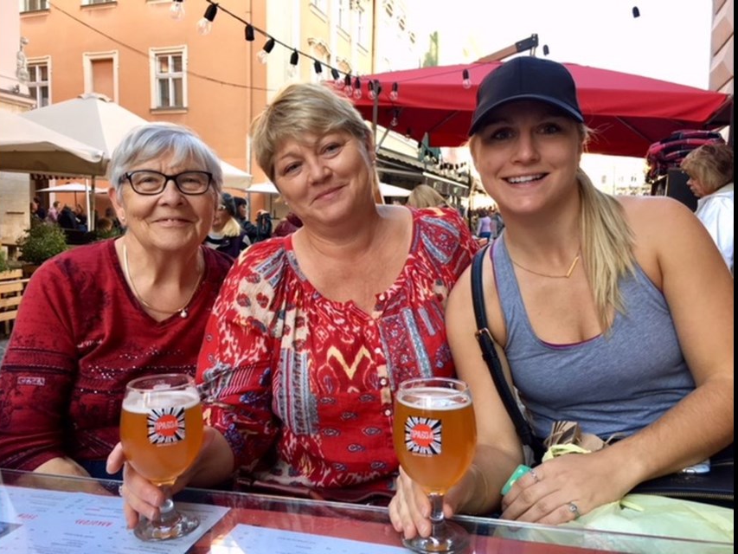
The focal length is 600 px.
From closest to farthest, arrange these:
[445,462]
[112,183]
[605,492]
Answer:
1. [445,462]
2. [605,492]
3. [112,183]

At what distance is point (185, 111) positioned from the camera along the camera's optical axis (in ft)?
54.6

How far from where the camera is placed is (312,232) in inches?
77.9

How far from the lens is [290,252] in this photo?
196 centimetres

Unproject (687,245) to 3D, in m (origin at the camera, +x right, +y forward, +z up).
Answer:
(0.82, 1.55, 0.08)

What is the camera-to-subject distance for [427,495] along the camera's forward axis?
111 centimetres

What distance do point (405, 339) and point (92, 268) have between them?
1.07m

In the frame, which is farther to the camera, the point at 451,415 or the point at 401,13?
the point at 401,13

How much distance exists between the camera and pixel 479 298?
1.70m

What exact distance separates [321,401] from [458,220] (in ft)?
2.70

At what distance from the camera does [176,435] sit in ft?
3.62

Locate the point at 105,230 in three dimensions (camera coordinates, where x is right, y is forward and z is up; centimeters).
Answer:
(-420, 950, 74)

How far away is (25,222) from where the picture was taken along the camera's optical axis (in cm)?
1102

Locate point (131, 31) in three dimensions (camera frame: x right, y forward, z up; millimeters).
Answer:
(-6646, 16738, 6875)

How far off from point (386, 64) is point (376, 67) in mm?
1126

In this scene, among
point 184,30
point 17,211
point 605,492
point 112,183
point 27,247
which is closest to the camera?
point 605,492

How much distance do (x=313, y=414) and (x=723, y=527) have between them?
1055 mm

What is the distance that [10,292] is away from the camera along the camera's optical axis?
6.20 meters

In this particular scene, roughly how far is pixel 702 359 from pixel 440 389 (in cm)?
79

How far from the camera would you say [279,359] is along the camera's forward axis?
1.79 m

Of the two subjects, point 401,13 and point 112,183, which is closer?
point 112,183

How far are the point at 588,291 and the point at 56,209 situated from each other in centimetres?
1659

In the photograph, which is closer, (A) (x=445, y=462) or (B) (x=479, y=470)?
(A) (x=445, y=462)
